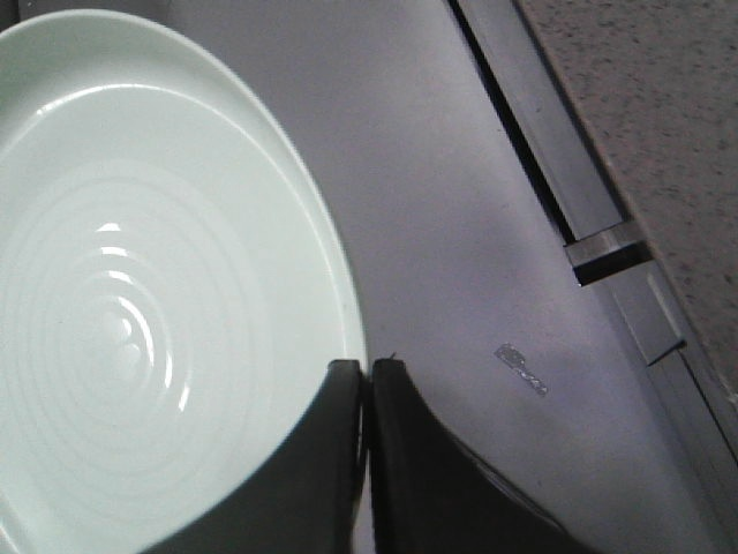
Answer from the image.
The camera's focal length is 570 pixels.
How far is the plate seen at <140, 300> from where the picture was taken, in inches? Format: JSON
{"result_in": 6.2}
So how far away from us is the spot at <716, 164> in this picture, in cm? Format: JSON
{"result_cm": 25.2}
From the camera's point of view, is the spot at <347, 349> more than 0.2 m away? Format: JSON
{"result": false}
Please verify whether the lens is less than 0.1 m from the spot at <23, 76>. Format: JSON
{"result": false}
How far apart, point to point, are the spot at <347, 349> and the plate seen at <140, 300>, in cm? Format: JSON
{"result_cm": 6.6}
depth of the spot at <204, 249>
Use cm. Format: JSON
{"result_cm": 14.8}
